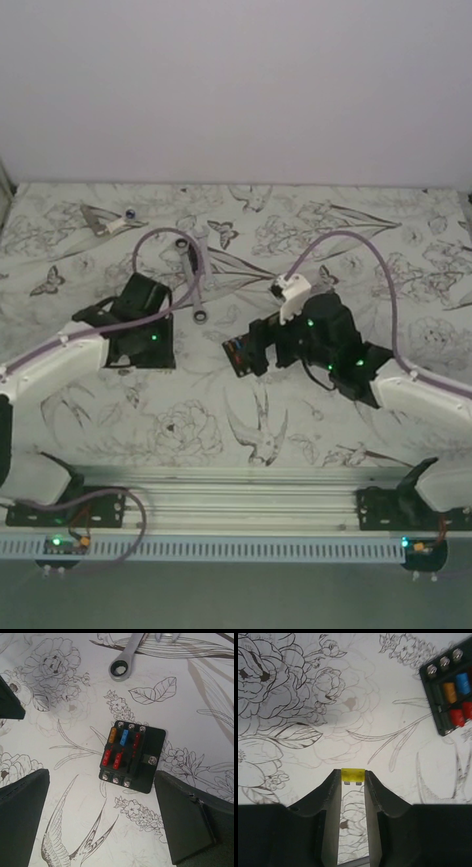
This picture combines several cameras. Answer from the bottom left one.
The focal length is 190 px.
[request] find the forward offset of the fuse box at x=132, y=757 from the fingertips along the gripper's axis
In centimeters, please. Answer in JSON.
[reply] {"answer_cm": 6.4}
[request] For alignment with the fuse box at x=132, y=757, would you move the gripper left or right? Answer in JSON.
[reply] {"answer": "right"}
